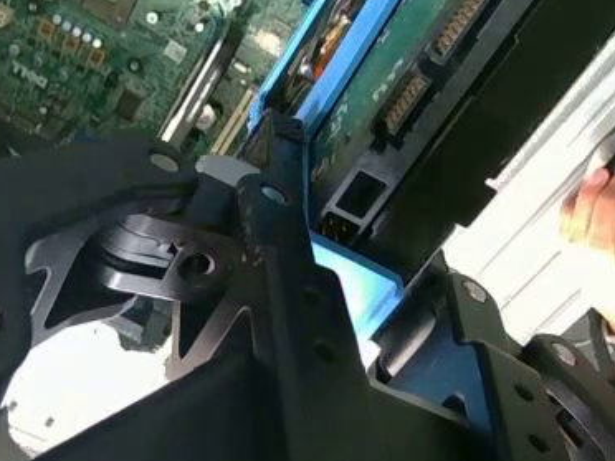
1. Which one is more distant from the lens: the spot at pixel (x=410, y=195) or the spot at pixel (x=511, y=369)?
spot at pixel (x=410, y=195)
2. Which has the lower depth value, the spot at pixel (x=270, y=131) or the spot at pixel (x=404, y=446)?
spot at pixel (x=404, y=446)
3. Does the spot at pixel (x=351, y=88) fall at a range of less than 0.07 m from the camera?
Nope
4. So how far away from us is the spot at pixel (x=202, y=232) in this picture, in m?
0.113
5. the depth at the spot at pixel (x=424, y=73), in m?
0.117
